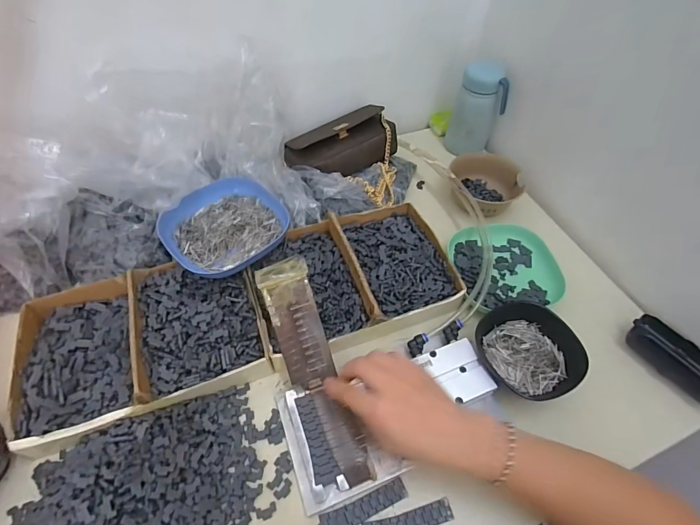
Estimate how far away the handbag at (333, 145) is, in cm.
59.4
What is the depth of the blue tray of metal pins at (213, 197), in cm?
49.3
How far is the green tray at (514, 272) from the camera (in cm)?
53.3
